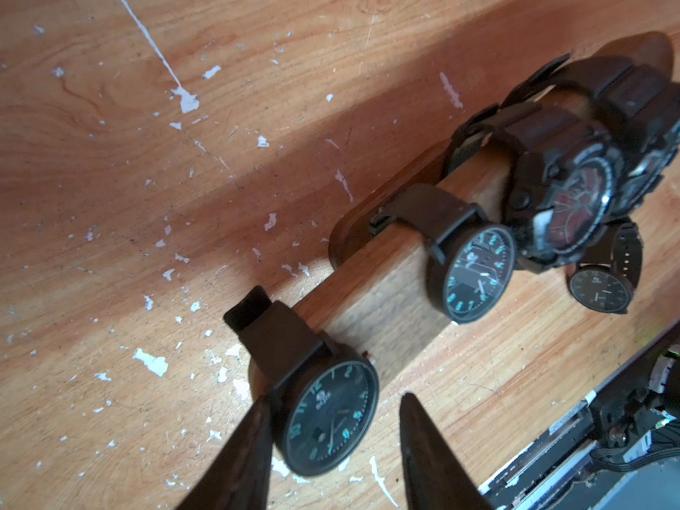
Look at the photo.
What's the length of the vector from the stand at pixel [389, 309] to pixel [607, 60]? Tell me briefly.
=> I'd say 146 mm.
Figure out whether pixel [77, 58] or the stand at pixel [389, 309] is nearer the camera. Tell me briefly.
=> the stand at pixel [389, 309]
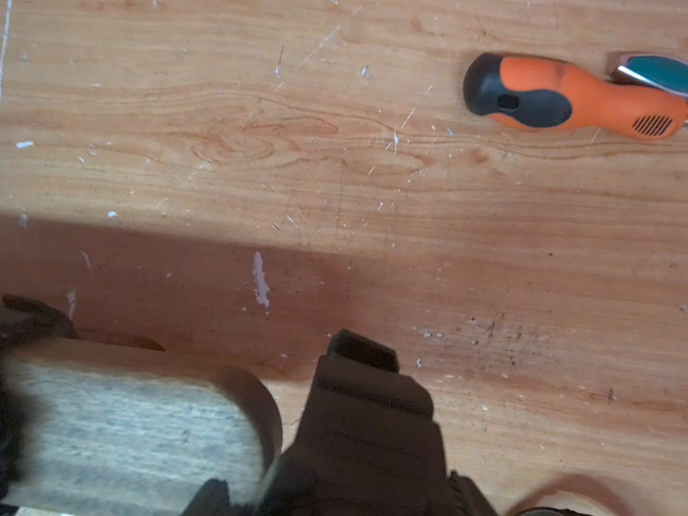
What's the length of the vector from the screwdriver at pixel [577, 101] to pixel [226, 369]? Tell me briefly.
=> I'd say 201 mm.
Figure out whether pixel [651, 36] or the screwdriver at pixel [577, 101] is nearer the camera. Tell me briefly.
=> the screwdriver at pixel [577, 101]
